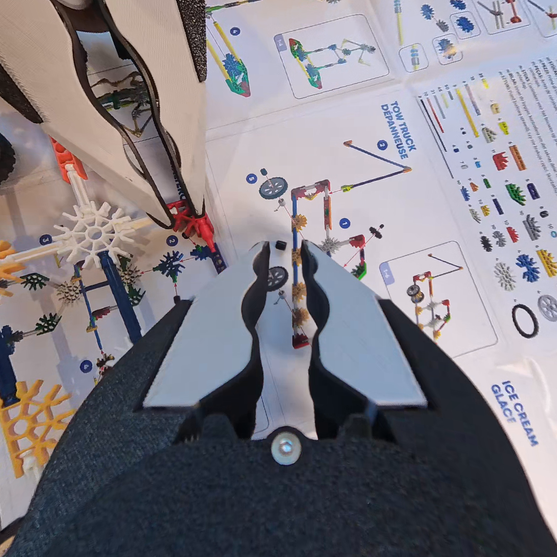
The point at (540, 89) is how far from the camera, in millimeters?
It's about 175 mm away.
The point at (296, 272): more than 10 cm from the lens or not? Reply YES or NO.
YES
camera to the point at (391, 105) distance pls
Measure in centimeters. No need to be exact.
About 18 cm from the camera.
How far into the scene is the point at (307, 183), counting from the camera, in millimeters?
The camera is 169 mm from the point at (307, 183).
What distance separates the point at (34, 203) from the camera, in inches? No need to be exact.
Its depth is about 7 in.
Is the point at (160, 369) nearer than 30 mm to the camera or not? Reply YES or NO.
NO
